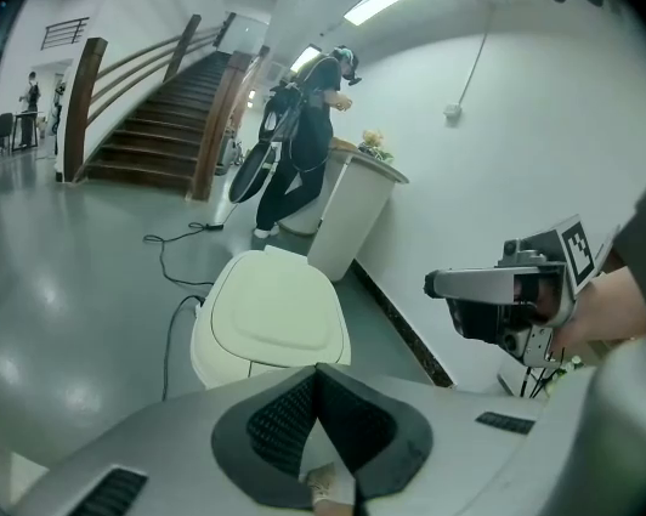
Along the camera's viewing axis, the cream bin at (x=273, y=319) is 0.225 meters out.
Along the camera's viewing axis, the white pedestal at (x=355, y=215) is 1.026 meters out.
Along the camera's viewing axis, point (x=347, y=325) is 0.937 meters out.
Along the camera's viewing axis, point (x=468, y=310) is 0.159 meters out.
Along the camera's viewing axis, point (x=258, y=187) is 1.080 meters out.
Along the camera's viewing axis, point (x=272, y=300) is 0.257 meters out.
